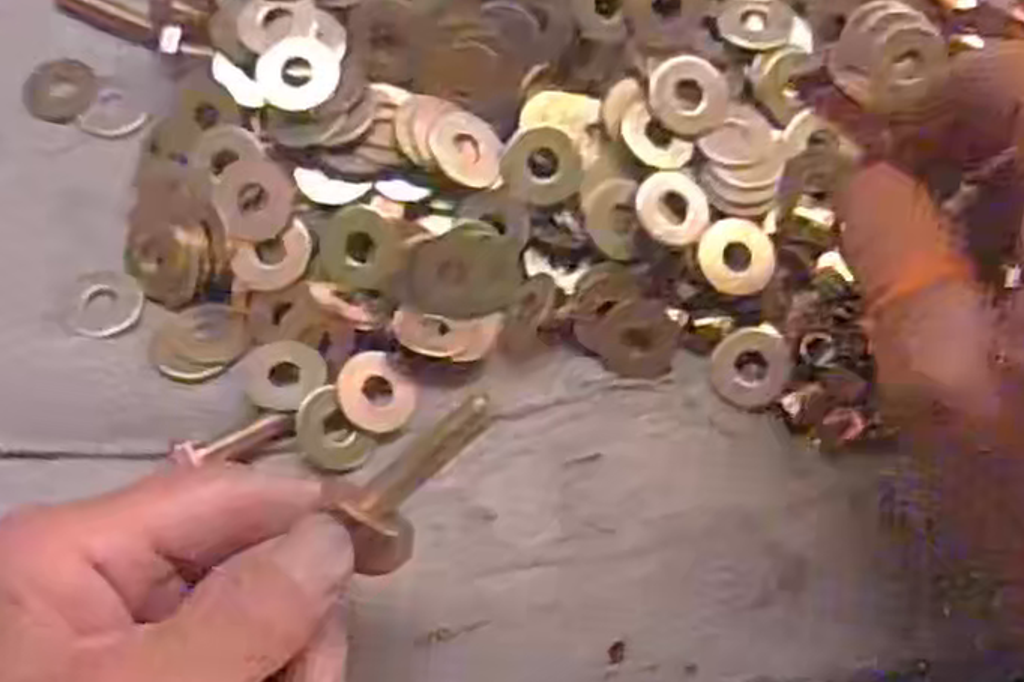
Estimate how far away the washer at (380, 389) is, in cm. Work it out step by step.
Endpoints: (375, 350), (375, 436)
Real size: about 2.2 cm
Size in pixels = 436 - 350 = 86 px
Focal length: about 1040 px
Depth = focal length * real size / size in pixels = 1040 * 2.2 / 86 = 26.6 cm
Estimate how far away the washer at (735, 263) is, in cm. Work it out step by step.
Endpoints: (694, 257), (776, 257)
Real size: about 2.2 cm
Size in pixels = 776 - 694 = 82 px
Depth = focal length * real size / size in pixels = 1040 * 2.2 / 82 = 27.9 cm
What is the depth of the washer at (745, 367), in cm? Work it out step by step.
Endpoints: (751, 326), (751, 412)
Real size: about 2.3 cm
Size in pixels = 412 - 326 = 86 px
Depth = focal length * real size / size in pixels = 1040 * 2.3 / 86 = 27.8 cm
